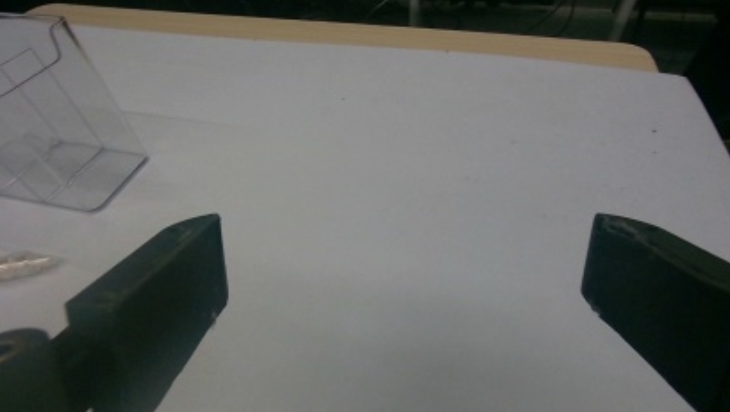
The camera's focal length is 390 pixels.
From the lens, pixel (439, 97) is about thirty-two centimetres away.
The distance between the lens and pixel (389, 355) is eighteen centimetres.
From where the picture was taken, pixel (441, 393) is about seventeen centimetres away.
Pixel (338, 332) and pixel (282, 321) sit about three centimetres from each other.
